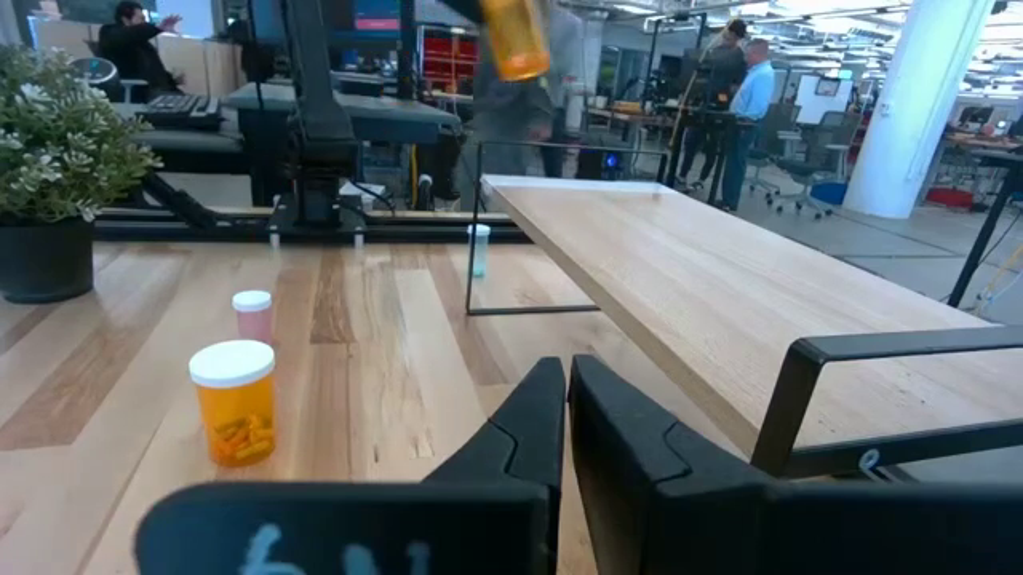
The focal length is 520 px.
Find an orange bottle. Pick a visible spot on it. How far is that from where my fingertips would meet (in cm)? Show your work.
Where the fingertips would meet: at (565, 379), depth ≈ 10.9 cm
Orange bottle: at (517, 34), depth ≈ 39.5 cm
Forward = object depth - fingertip depth = 39.5 - 10.9 = 28.6 cm
Right of the fingertips ≈ -0.9 cm
Down from the fingertips ≈ -21.6 cm
Total distance = sqrt(forward^2 + right^2 + down^2) = sqrt(28.6^2 + (-0.9)^2 + (-21.6)^2) = 35.9 cm
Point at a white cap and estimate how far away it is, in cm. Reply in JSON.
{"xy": [229, 364], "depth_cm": 29.9}
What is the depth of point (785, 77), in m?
4.044
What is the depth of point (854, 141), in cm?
401.0
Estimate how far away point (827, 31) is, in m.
3.921
